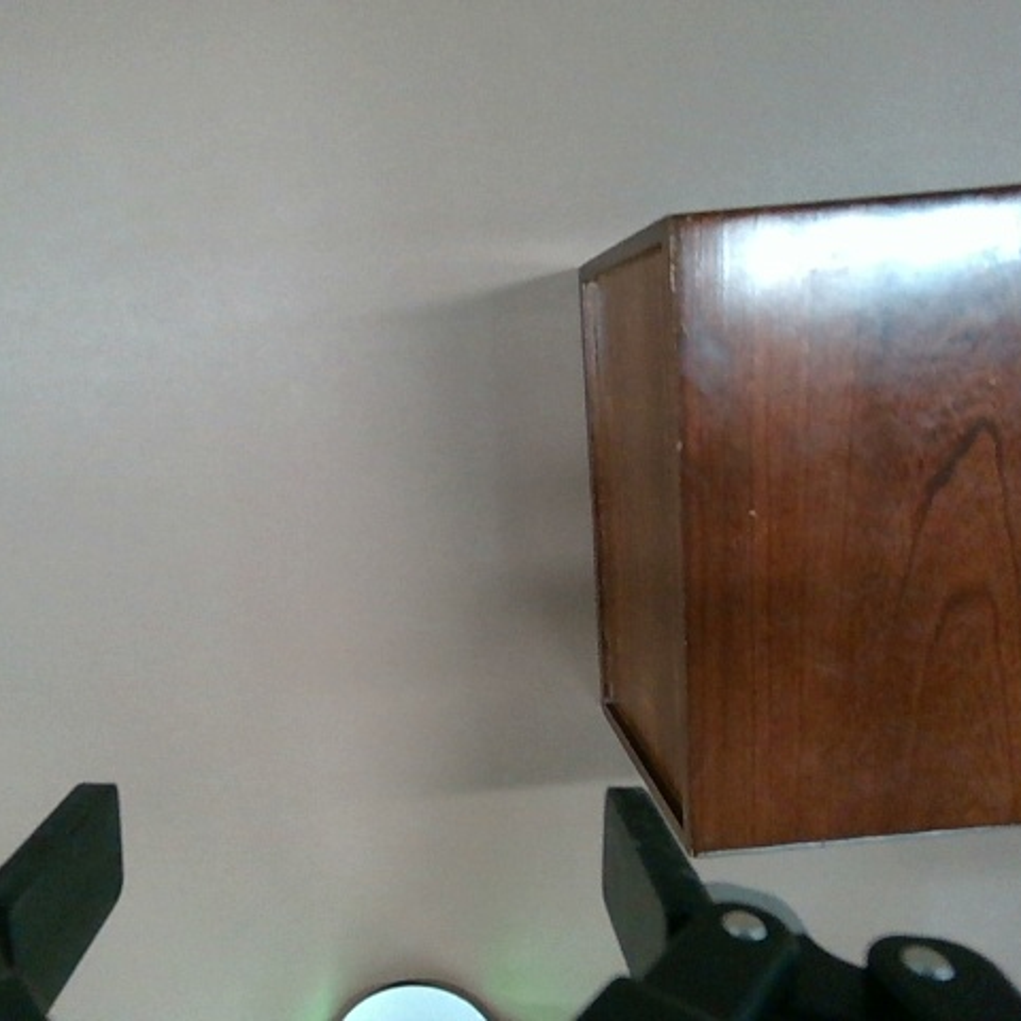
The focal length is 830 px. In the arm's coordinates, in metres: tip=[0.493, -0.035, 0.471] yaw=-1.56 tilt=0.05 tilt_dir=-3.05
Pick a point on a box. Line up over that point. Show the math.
Box: at (839, 388)
Spot straight below the gripper: (397, 517)
Offset right in the image ≈ 0.228 m
Offset up in the image ≈ 0.091 m
Image right, in the arm's axes = (cos(yaw), sin(yaw)) = (cos(-1.56), sin(-1.56)) = (0.011, -1.000)
Image up, in the arm's axes = (-sin(yaw), cos(yaw)) = (1.000, 0.011)
Move = offset right × image right + offset up × image up = 0.228 × (0.011, -1.000) + 0.091 × (1.000, 0.011) = (0.094, -0.227) m
New position = tip + move = (0.493, -0.035) + (0.094, -0.227) = (0.587, -0.262) m
Length of the move = √(0.094² + (-0.227)²) = 0.246 m
Lined up already (within 0.02 m)? 0.246 ≥ 0.02, so no
